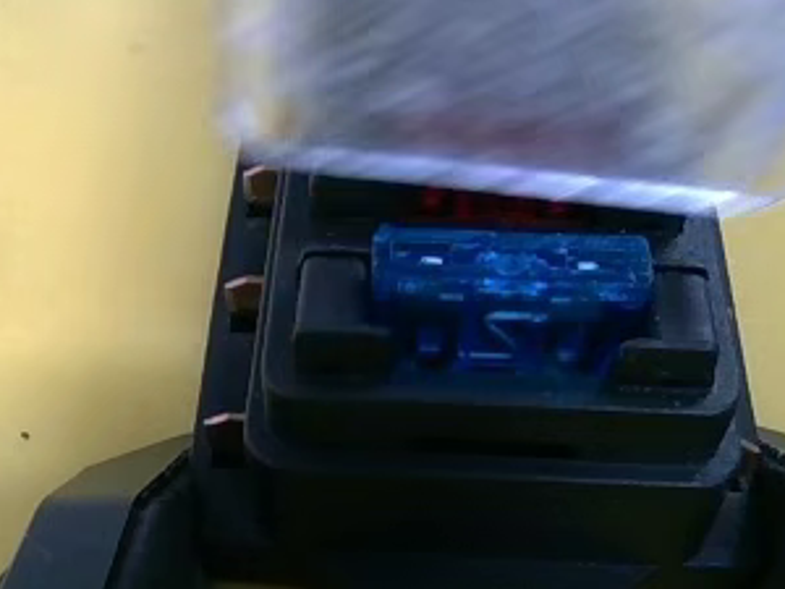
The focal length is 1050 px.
max dimension of the blue fuse (millimetres) = 20
breadth of the blue fuse (millimetres) = 10
